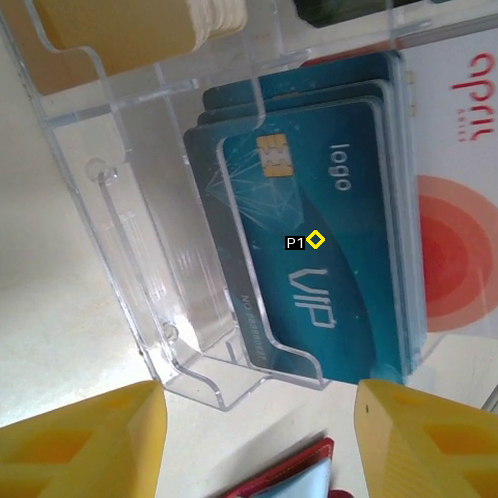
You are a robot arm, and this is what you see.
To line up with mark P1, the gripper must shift right.
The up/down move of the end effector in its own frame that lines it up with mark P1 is 2.5 centimetres up.
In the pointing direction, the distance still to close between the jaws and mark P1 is 3.4 centimetres.
